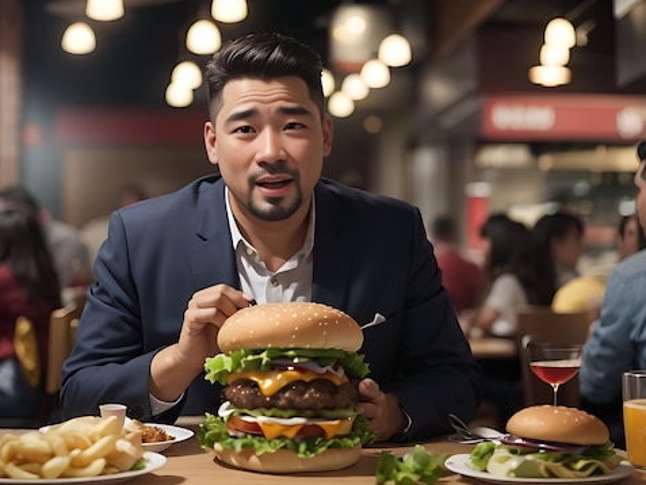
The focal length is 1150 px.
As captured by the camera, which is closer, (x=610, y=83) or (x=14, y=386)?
(x=14, y=386)

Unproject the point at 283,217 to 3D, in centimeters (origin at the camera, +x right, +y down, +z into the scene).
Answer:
(-8, -5, 241)

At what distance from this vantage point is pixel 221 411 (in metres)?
2.06

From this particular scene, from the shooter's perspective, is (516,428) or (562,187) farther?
(562,187)

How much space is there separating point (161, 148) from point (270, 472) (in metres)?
14.1

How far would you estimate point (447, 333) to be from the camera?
2.70 metres

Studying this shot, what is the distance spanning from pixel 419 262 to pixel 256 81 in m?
0.62

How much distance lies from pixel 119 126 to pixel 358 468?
1363 cm

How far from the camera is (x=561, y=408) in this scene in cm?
200

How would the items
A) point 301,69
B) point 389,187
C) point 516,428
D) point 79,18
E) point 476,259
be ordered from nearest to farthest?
point 516,428, point 301,69, point 79,18, point 476,259, point 389,187

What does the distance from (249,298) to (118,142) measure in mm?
13420

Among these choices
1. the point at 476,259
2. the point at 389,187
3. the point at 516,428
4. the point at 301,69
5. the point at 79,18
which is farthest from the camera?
the point at 389,187

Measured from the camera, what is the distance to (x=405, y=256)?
8.94 ft

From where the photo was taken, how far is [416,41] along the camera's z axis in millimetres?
10875

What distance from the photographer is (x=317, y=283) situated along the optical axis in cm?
263

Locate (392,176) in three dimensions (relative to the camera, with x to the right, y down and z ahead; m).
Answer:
(1.03, -0.98, 17.10)

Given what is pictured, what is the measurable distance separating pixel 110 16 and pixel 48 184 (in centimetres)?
815

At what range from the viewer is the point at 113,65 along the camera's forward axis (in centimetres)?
1466

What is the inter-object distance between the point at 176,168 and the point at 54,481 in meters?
14.3

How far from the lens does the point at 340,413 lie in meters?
2.02

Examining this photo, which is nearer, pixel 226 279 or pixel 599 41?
pixel 226 279

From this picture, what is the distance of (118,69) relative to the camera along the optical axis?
1468cm

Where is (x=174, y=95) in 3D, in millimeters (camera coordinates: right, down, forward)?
(-1248, -1231, 9655)
